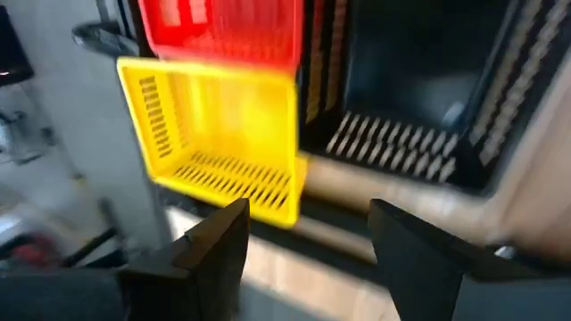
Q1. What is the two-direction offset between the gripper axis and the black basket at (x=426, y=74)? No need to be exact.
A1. The gripper should go 3 inches right and 2 inches up.

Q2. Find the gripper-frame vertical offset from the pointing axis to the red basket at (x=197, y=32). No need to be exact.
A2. The up/down offset of the red basket at (x=197, y=32) from the tool axis, in the tool frame, is 3 inches up.

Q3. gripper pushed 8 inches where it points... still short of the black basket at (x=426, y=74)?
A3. no

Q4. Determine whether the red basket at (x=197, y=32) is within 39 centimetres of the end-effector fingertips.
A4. yes

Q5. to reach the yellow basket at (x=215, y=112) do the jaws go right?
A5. no

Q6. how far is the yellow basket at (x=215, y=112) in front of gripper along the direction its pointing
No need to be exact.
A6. Roughly 7 inches ahead of the tips.

